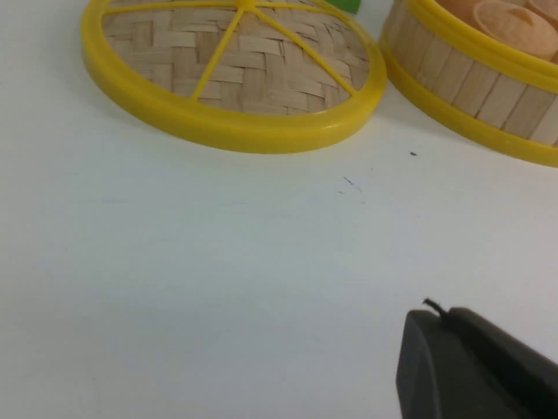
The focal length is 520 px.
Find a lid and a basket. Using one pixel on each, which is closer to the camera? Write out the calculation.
Lid: at (231, 125), depth ≈ 31.0 cm
Basket: at (493, 105), depth ≈ 35.4 cm
Comparison: 31.0 < 35.4
Answer: lid
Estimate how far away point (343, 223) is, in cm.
29.0
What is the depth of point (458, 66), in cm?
35.6
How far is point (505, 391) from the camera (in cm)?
8.7
